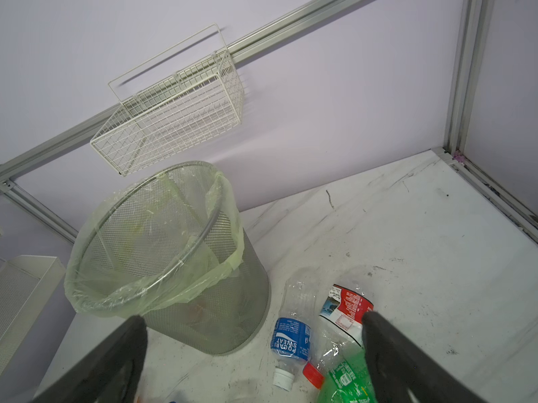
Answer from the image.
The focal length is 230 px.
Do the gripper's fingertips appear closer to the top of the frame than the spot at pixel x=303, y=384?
Yes.
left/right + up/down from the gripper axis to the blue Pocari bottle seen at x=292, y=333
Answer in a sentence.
You'd go 6.6 cm right and 26.7 cm down.
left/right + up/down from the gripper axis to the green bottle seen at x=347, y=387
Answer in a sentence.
You'd go 12.8 cm right and 25.9 cm down.
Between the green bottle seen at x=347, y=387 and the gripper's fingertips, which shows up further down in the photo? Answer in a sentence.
The green bottle seen at x=347, y=387 is further down in the photo.
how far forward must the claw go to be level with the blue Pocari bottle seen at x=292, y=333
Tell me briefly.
Roughly 17.8 cm.
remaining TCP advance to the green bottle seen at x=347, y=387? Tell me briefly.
Approx. 10.3 cm.
